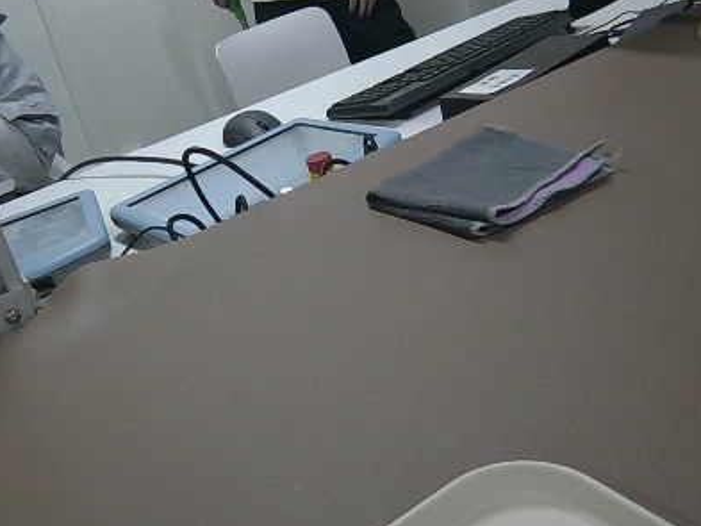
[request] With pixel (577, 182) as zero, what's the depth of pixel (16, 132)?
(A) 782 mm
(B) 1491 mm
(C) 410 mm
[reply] (A)
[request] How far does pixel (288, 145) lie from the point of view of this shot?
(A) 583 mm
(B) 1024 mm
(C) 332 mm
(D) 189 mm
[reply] (B)
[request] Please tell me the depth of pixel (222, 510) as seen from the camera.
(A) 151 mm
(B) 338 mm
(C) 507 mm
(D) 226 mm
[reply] (B)
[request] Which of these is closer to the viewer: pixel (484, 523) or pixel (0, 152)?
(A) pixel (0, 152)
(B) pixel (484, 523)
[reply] (B)
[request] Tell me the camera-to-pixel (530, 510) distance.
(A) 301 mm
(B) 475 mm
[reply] (A)
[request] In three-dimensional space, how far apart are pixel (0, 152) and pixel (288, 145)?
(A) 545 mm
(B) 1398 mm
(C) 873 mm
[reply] (A)
